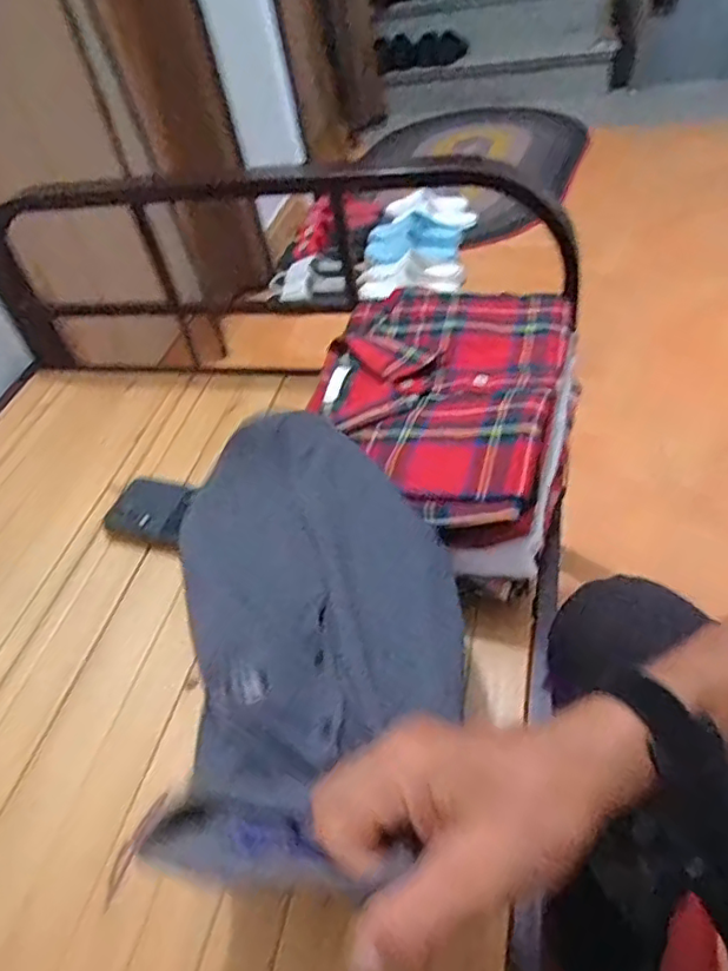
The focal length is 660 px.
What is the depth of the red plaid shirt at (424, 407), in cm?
63.7
